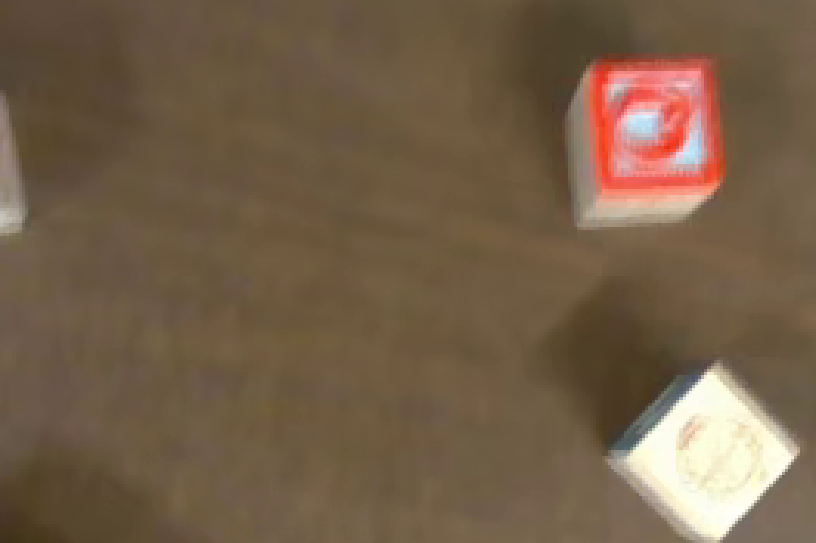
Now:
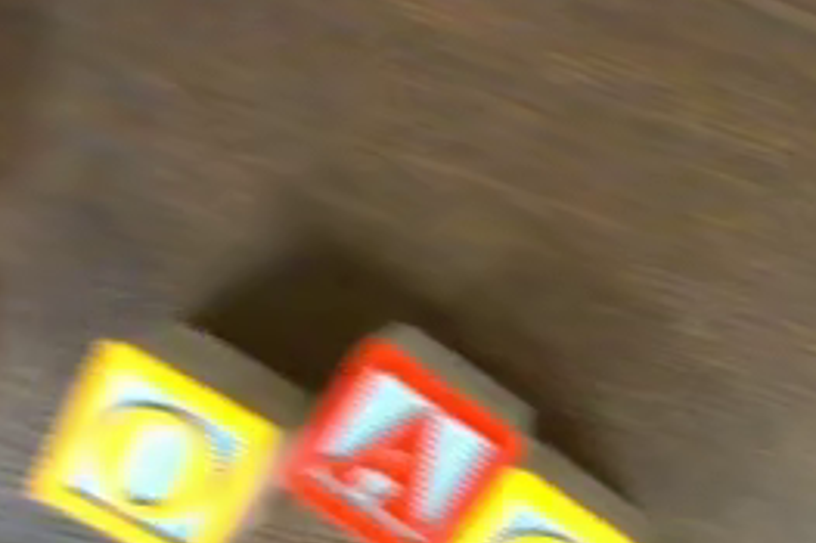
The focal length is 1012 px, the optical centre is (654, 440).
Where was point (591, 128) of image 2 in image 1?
[75, 356]
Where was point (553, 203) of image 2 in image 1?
[48, 417]
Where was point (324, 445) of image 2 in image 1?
out of view
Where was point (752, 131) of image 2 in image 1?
[211, 346]
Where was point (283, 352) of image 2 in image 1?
out of view
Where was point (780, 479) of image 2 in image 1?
out of view
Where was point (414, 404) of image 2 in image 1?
out of view
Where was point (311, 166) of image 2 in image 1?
out of view
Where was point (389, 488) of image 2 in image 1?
out of view
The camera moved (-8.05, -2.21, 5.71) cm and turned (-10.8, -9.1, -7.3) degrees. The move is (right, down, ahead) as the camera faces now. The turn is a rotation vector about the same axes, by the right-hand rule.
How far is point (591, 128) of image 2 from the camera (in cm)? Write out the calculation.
Same point in image 1: (75, 356)
Lens distortion: small
With the camera's turn undone = (75, 356) rotated by (10.8, 9.1, 7.3) degrees = (281, 111)
Disparity in x = 281 − 591 = -310 px
Pixels from centre = 281 − 654 = -373 px
Depth = (focal length × move right − pixels from centre × move ahead) / disparity = (1012 × (-8.05) − (-373) × 5.71) / (-310) = (-8146.6 − (-2129.83)) / (-310) = -6016.77 / (-310) = 19.4 cm
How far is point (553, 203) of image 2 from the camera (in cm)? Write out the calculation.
Same point in image 1: (48, 417)
Lens distortion: small
With the camera's turn undone = (48, 417) rotated by (10.8, 9.1, 7.3) degrees = (255, 168)
Disparity in x = 255 − 553 = -298 px
Pixels from centre = 255 − 654 = -399 px
Depth = (focal length × move right − pixels from centre × move ahead) / disparity = (1012 × (-8.05) − (-399) × 5.71) / (-298) = (-8146.6 − (-2278.29)) / (-298) = -5868.31 / (-298) = 19.7 cm
